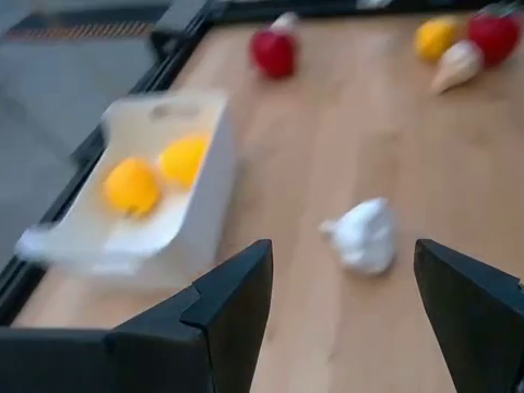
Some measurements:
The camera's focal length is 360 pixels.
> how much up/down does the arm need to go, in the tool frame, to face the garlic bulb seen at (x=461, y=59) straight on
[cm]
up by 7.0
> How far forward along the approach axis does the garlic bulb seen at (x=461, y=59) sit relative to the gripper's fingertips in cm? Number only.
35.6
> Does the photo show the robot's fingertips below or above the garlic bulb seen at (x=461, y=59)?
below
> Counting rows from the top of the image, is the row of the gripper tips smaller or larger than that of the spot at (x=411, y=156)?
larger
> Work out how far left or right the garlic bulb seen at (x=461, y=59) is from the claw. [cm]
right by 16.6
